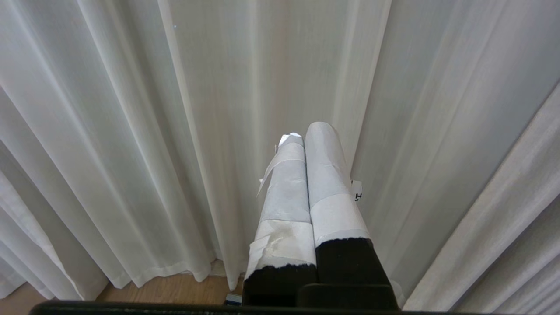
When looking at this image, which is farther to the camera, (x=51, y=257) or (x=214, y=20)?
(x=51, y=257)

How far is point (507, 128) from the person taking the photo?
0.600 meters

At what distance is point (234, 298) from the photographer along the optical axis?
1.113 meters

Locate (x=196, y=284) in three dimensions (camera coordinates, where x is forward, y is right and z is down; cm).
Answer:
(117.9, -35.8, 52.6)

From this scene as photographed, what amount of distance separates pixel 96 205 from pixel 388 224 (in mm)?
891

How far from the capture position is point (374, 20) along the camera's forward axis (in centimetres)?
50.4

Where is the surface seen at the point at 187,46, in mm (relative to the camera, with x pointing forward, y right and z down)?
(551, -185, -220)

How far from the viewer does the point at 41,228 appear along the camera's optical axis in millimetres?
811

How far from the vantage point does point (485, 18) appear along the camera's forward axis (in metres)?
0.490

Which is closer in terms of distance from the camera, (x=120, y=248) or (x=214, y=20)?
(x=214, y=20)

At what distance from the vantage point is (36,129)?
0.665 m

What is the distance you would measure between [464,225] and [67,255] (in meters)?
1.209

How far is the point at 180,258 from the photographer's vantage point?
1089 millimetres

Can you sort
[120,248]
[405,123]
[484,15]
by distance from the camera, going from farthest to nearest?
[120,248] > [405,123] > [484,15]

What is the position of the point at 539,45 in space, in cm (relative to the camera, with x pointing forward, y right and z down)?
(49.7, 45.7, -20.1)

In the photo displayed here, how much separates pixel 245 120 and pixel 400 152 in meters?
0.403

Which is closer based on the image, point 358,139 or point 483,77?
point 483,77

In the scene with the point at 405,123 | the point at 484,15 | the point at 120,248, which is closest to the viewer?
the point at 484,15

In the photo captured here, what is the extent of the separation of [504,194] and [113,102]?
939mm

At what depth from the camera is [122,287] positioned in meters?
1.156

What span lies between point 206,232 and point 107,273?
41.9cm

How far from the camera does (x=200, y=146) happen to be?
67.0 cm

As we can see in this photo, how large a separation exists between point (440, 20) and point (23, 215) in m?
1.117
